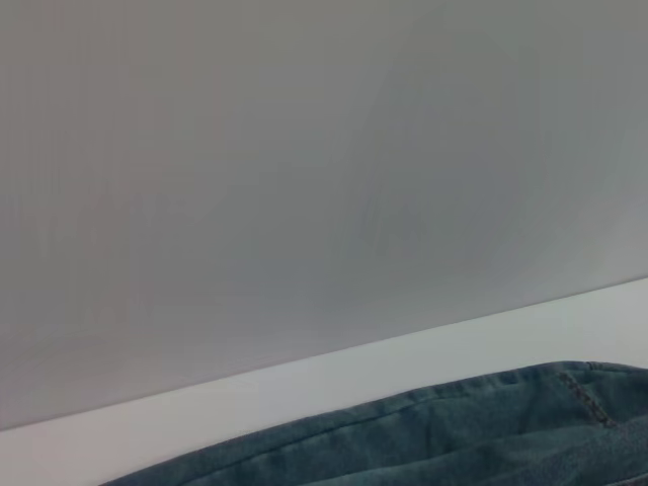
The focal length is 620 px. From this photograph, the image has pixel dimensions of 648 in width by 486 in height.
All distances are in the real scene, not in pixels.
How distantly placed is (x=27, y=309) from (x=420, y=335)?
26.2 centimetres

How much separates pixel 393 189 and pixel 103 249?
158 mm

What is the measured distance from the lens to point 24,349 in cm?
28.7

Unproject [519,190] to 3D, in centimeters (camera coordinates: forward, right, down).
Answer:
(40.6, 13.2, -3.6)

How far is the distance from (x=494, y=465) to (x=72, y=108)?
0.27 metres

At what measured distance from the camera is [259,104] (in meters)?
0.27

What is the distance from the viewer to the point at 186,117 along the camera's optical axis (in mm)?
261

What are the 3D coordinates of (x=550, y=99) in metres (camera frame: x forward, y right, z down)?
(0.367, 0.137, -0.086)

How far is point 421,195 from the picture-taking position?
0.36 m

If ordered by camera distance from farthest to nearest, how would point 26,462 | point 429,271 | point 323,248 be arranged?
point 429,271 > point 323,248 > point 26,462

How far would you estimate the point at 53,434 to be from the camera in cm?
31.2

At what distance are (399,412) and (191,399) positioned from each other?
121mm

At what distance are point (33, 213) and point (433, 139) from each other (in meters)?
0.20

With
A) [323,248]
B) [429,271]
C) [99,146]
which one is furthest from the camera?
[429,271]

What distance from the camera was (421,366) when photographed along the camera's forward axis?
0.41 m

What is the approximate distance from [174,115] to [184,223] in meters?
0.05

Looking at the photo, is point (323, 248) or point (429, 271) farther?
point (429, 271)

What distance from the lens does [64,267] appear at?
0.27 m

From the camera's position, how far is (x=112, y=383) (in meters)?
0.33

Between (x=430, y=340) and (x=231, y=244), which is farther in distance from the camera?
(x=430, y=340)

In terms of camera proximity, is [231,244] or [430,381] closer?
[231,244]

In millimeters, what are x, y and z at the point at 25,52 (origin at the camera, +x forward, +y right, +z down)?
(218, -102, -68)

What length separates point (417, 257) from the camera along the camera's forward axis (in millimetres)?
393
